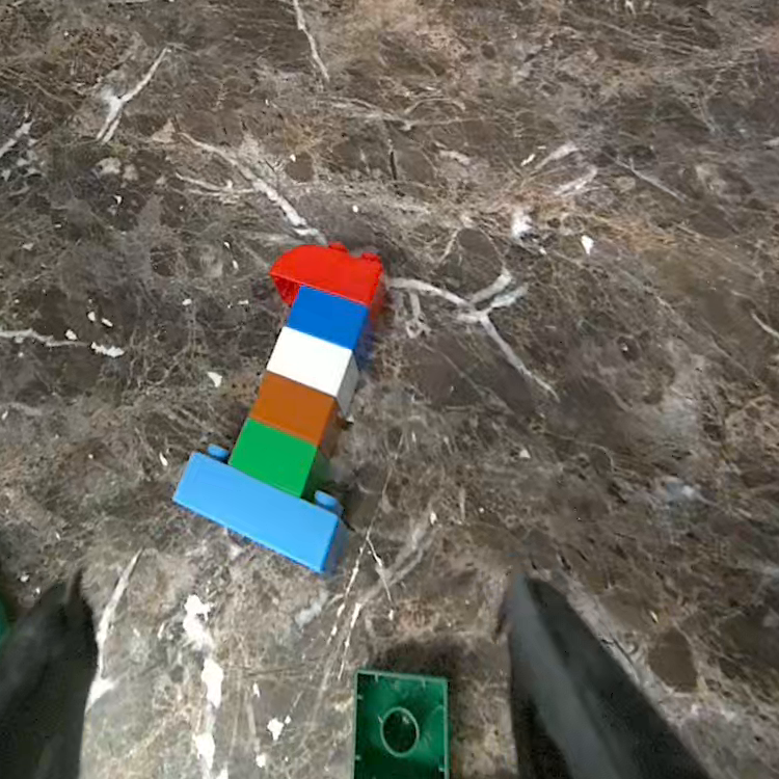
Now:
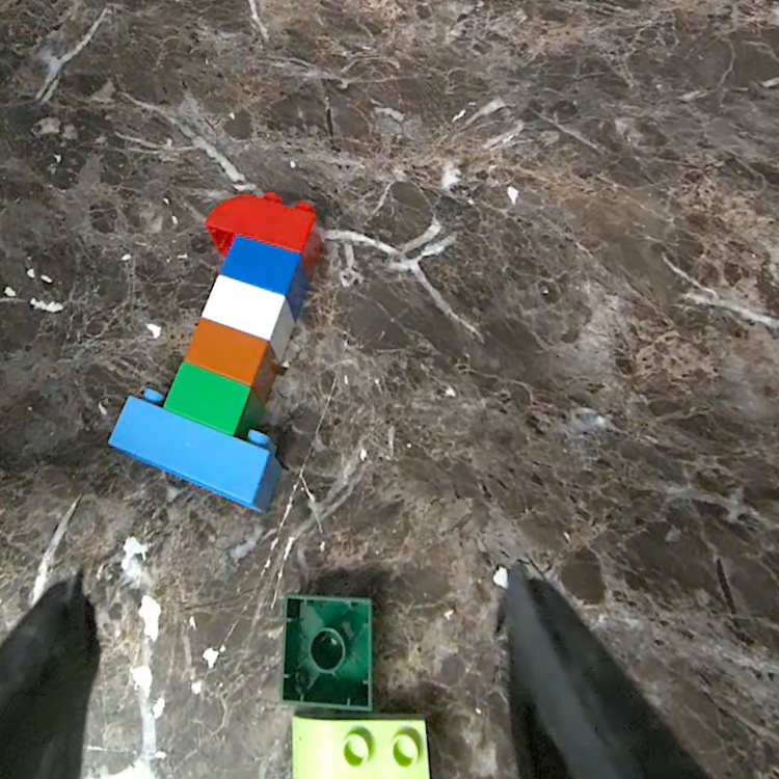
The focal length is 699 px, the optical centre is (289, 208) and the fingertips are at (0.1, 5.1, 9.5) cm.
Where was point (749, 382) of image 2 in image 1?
out of view
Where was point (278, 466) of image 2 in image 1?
[345, 528]
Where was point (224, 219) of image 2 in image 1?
[289, 268]
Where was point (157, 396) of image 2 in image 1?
[220, 451]
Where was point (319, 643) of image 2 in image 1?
[392, 724]
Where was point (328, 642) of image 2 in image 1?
[401, 722]
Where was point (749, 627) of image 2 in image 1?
out of view
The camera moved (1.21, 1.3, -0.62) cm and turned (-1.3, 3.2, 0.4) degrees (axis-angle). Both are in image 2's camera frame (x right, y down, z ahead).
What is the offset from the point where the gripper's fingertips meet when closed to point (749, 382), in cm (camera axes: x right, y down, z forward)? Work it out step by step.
Match in image 1: out of view, so can't triangulate
Depth: about 28.7 cm
Right of the camera: about 18.9 cm
Down from the camera: about 6.7 cm
Offset = (right, down, depth) - fingertips = (18.9, 6.7, 28.7) - (0.1, 5.1, 9.5) = (18.8, 1.6, 19.2) cm
Between the fingers? no
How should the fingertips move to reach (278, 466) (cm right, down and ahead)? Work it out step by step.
Match in image 1: (345, 528)
Lens distortion: small, but non-square pixels can throw off triangulation
Depth: about 28.8 cm
Right of the camera: about -0.4 cm
Down from the camera: about 9.9 cm
Offset = (right, down, depth) - fingertips = (-0.4, 9.9, 28.8) - (0.1, 5.1, 9.5) = (-0.5, 4.8, 19.3) cm
Between the fingers? no
